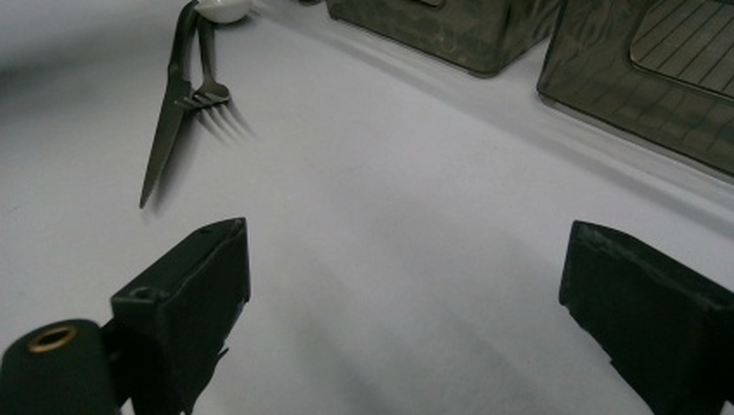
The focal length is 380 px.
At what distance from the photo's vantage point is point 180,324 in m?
0.061

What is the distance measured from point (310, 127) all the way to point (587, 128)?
14.0 cm

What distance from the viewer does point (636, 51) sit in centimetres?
15.7

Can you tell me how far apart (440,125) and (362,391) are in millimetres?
133

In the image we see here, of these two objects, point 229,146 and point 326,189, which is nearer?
point 326,189

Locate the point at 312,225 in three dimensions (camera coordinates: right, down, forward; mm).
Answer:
(-23, 8, 160)

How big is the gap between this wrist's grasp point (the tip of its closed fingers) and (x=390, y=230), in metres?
0.043

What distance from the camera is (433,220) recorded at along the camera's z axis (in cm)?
15.6

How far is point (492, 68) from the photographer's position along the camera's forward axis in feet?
0.699

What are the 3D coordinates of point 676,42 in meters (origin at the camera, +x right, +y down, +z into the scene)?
(0.182, -0.097, 0.220)

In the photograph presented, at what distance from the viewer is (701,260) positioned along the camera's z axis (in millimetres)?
134

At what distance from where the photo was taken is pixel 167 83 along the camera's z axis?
0.785 feet

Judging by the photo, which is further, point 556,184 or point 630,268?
point 556,184

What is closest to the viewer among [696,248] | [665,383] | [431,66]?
[665,383]

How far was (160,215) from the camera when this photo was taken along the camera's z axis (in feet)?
0.564

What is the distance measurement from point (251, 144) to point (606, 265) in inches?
6.68

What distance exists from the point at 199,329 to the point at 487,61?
7.98 inches

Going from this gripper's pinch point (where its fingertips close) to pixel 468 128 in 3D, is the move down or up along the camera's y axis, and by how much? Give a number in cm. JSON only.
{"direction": "up", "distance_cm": 4.6}

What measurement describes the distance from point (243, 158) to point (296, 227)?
57 mm

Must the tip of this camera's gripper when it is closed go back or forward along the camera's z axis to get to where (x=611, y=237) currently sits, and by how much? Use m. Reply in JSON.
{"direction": "back", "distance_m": 0.033}

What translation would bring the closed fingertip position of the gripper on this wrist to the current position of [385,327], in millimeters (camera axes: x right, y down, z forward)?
(-3, 35, 16)

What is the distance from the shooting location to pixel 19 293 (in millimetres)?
152

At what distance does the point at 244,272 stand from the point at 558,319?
102 mm

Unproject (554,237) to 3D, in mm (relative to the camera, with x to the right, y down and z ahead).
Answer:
(73, 12, 145)

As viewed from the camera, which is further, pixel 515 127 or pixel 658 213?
pixel 515 127

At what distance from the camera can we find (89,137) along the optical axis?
0.217 meters

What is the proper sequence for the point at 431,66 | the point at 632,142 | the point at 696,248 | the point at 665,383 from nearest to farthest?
the point at 665,383 < the point at 696,248 < the point at 632,142 < the point at 431,66
